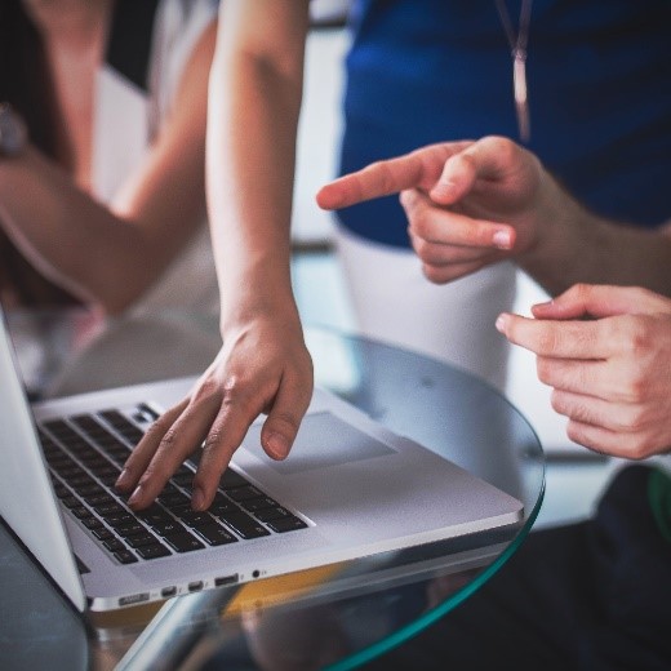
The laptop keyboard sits 107.0 cm from the camera.
